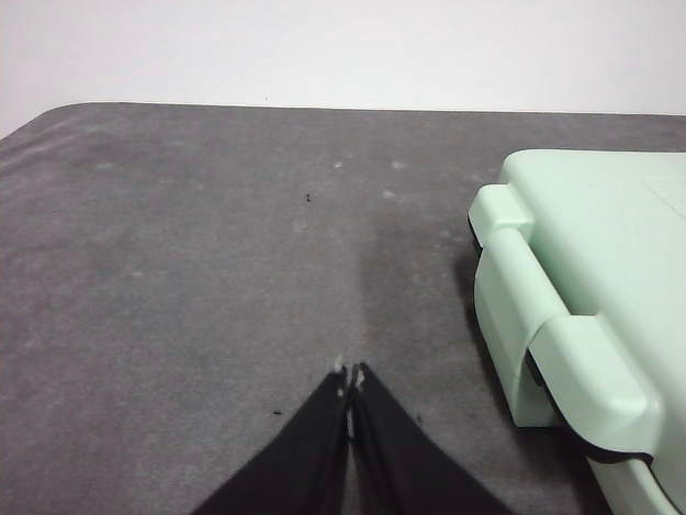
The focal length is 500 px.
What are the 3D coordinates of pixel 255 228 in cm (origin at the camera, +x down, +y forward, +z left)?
(-2.3, 40.9, 7.2)

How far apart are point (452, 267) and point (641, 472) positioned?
0.208m

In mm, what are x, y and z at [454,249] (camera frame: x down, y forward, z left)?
(-6, 388, -87)

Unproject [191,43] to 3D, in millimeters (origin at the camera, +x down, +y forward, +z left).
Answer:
(-272, 642, 192)

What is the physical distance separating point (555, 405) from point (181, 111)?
0.608m

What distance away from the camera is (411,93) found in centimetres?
68.1

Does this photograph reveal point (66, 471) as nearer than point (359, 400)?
No

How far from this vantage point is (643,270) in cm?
21.4

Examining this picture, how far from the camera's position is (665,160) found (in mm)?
317

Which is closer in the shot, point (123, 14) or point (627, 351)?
point (627, 351)

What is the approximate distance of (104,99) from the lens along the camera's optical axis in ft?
2.220

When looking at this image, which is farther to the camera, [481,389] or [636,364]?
[481,389]

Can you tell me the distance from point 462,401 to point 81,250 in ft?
0.955

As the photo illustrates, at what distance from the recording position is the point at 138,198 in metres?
0.447

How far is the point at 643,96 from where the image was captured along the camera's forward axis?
0.688m

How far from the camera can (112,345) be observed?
0.959ft

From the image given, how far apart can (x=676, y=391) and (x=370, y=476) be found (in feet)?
0.409

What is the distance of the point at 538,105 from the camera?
694 mm

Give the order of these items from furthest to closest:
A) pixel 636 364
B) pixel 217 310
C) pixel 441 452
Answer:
1. pixel 217 310
2. pixel 636 364
3. pixel 441 452

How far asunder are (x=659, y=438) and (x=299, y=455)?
143 mm

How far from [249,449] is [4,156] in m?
0.458

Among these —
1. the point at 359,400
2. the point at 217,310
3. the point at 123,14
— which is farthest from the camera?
the point at 123,14

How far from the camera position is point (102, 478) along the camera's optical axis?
0.223 metres
